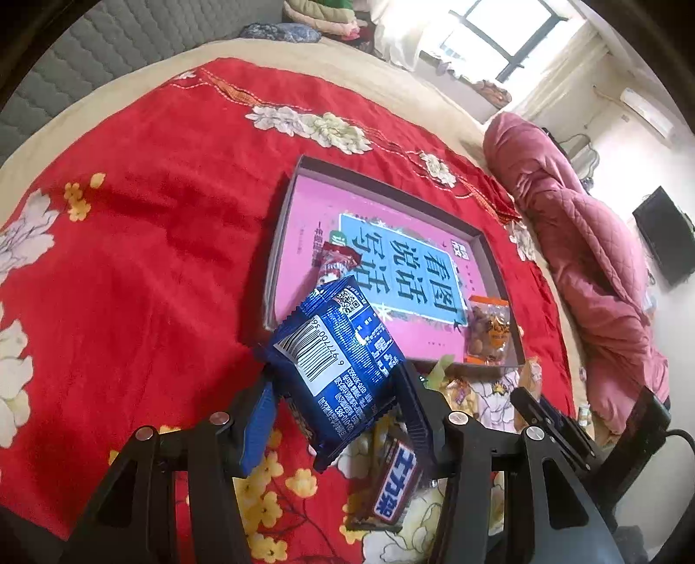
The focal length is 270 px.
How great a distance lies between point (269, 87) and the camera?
379 mm

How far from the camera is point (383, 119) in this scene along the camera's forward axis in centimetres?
48.7

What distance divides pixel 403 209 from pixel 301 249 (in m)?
0.177

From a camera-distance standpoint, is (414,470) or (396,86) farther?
(396,86)

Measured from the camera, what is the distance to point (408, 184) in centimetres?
38.2

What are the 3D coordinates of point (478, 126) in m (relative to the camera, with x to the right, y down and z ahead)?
(0.771, -0.964, 1.145)

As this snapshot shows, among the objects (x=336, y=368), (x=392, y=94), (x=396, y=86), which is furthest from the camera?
(x=396, y=86)

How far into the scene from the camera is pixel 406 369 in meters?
0.103

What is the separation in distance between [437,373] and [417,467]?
7.0 centimetres

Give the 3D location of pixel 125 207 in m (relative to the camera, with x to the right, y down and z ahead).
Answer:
(-0.198, -0.083, 0.176)

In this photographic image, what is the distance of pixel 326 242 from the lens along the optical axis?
0.247m

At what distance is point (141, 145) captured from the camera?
8.10 inches

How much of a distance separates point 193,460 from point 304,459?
4.87 inches

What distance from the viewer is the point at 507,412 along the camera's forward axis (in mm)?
255

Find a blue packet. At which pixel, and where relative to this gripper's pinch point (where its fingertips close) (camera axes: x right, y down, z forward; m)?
(343, 369), offset (0.001, -0.007, -0.030)

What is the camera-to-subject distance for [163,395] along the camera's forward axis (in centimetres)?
13.1

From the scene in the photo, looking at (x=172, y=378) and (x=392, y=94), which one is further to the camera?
(x=392, y=94)

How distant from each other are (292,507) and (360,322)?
5.18 inches
